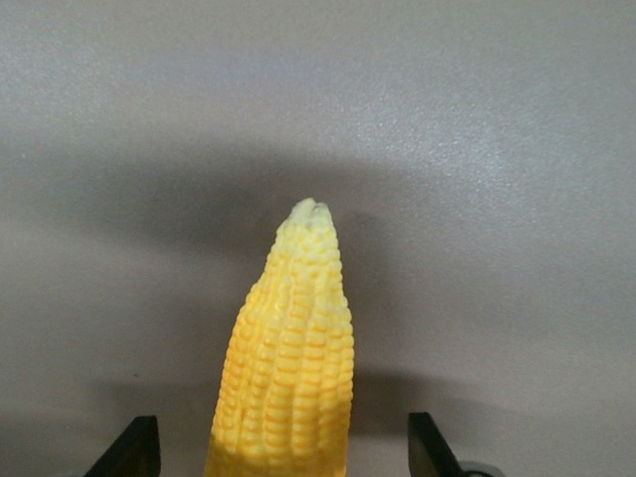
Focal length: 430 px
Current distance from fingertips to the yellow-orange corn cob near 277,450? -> About 4.1 cm from the yellow-orange corn cob near 277,450.
